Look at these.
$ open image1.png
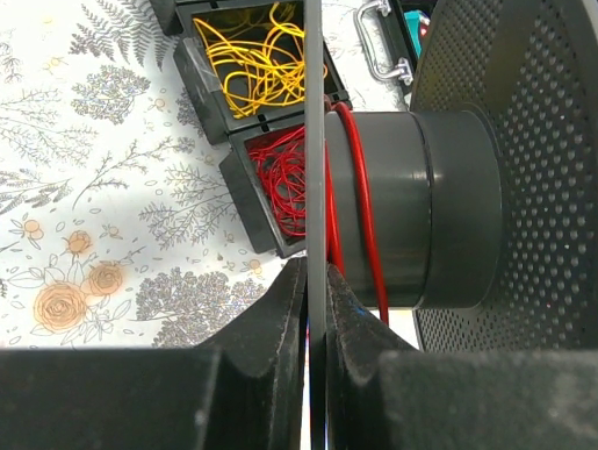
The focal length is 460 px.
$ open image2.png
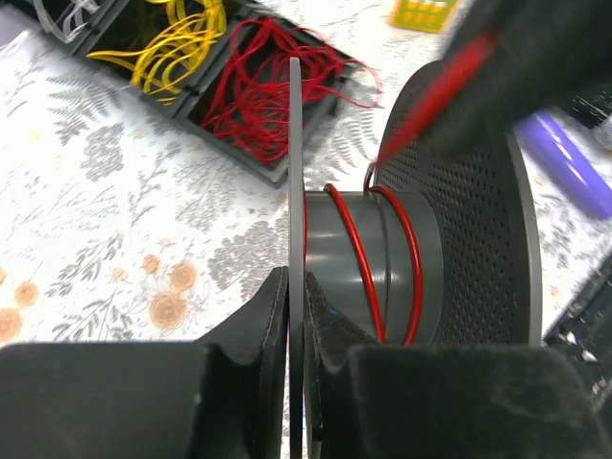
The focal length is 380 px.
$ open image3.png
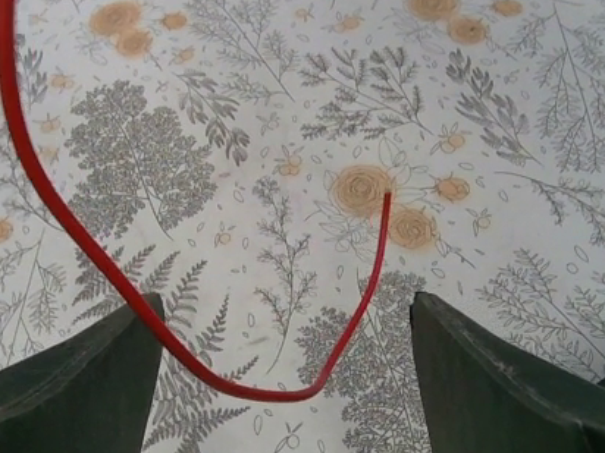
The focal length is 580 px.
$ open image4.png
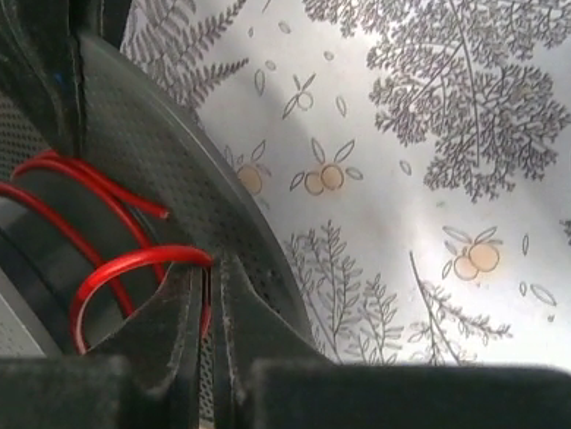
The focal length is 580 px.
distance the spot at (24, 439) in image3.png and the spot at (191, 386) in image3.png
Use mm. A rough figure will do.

255 millimetres.

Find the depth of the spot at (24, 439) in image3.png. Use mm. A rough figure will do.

72 millimetres.

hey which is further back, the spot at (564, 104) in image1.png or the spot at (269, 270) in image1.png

The spot at (269, 270) in image1.png.

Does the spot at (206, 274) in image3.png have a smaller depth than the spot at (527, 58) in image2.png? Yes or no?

No.

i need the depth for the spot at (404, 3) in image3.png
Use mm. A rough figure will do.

457 millimetres.

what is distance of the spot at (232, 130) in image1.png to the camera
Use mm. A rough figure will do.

403 millimetres.

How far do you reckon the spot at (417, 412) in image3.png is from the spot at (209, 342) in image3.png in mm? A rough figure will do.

122 millimetres.

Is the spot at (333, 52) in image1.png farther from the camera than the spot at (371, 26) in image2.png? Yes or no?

Yes.

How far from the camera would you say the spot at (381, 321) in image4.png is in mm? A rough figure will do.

234 millimetres.

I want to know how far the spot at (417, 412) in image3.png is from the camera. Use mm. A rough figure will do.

298 millimetres.

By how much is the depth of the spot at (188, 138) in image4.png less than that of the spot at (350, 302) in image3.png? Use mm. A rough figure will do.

183 millimetres.

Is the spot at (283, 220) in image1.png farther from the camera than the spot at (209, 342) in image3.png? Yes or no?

Yes.

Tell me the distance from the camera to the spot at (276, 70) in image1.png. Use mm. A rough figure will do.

504 millimetres.

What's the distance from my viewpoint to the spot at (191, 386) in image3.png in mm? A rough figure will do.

318 millimetres.

